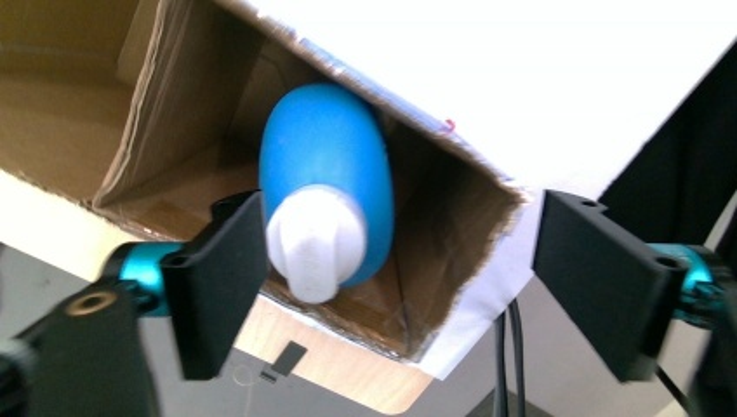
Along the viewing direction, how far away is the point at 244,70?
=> Estimated at 266 mm.
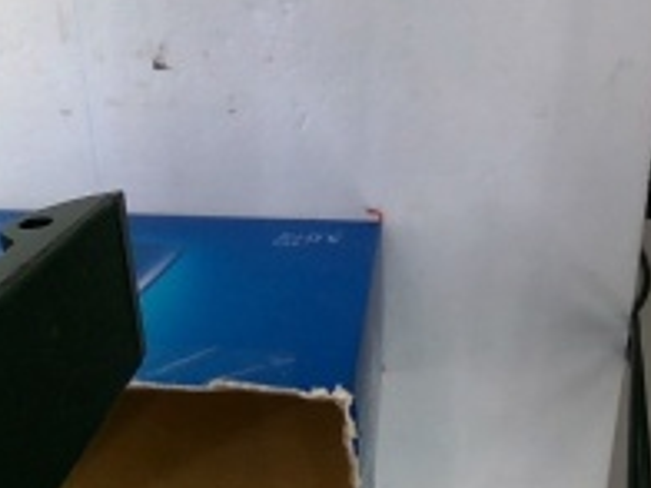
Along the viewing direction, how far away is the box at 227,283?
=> Estimated at 320 mm.
